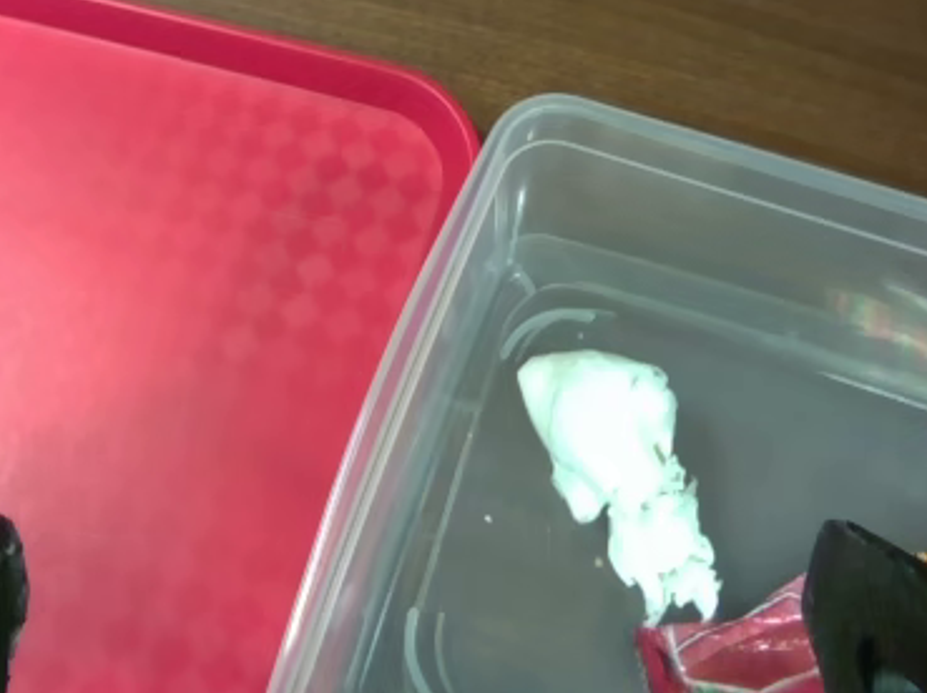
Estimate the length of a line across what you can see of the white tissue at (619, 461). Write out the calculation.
Real size ≈ 8.3 cm
Endpoints: (583, 352), (669, 607)
Size in pixels = √((669 - 583)² + (607 - 352)²) = 269 px
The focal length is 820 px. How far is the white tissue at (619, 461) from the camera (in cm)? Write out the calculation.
Depth = focal length · real size / size in pixels = 820 · 8.3 / 269 = 25.3 cm
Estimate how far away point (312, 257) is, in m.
0.32
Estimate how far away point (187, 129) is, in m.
0.34
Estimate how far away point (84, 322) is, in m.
0.31
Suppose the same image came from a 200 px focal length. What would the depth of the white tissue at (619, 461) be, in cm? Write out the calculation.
Depth = focal length · real size / size in pixels = 200 · 8.3 / 269 = 6.2 cm
